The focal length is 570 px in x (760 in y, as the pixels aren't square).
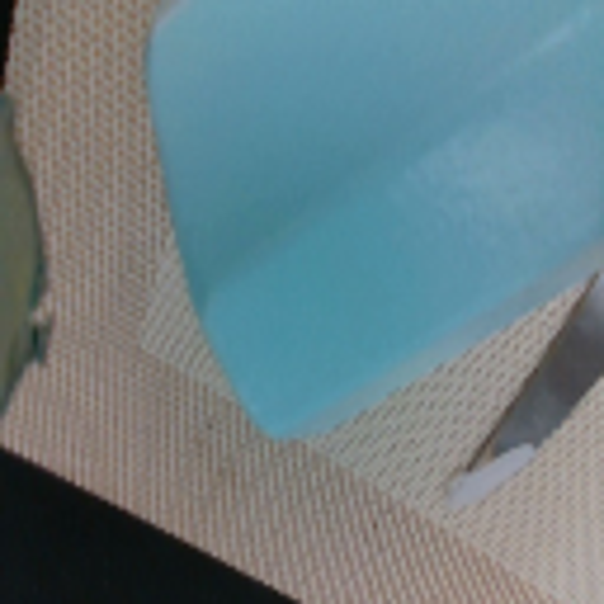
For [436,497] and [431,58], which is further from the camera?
[436,497]

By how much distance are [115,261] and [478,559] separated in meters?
0.126

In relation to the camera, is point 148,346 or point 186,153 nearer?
point 186,153

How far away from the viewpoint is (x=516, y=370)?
0.153 m

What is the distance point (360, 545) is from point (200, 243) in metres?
0.131

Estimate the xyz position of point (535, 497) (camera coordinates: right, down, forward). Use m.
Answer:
(0.068, 0.042, 0.169)

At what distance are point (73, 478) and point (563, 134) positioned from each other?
0.471ft

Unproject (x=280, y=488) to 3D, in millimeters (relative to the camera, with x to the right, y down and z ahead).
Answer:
(-6, 39, 164)

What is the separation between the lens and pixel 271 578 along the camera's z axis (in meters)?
0.176

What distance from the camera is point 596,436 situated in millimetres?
160

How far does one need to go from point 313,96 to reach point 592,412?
0.432 ft

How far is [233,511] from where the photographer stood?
16.6 centimetres

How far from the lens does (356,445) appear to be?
0.160 metres

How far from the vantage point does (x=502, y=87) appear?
52mm

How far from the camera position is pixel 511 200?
5.6 cm

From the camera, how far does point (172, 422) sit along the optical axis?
0.502 feet
